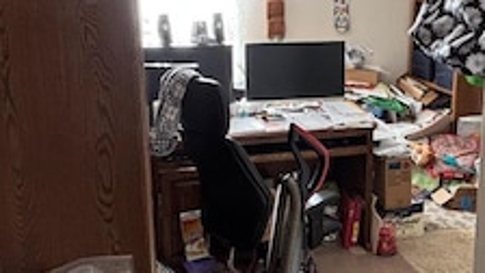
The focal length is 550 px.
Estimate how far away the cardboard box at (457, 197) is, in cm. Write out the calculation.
Edges: (432, 197), (477, 197)
Physical size ≈ 29.5 cm
Size in pixels = 477 - 432 = 45 px
Distance from the camera = focal length · physical size / size in pixels = 550 · 29.5 / 45 = 360.6 cm
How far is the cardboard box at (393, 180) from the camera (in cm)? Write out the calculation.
Edges: (393, 155), (393, 212)
Physical size ≈ 33.6 cm
Size in pixels = 212 - 155 = 57 px
Distance from the camera = focal length · physical size / size in pixels = 550 · 33.6 / 57 = 324.2 cm
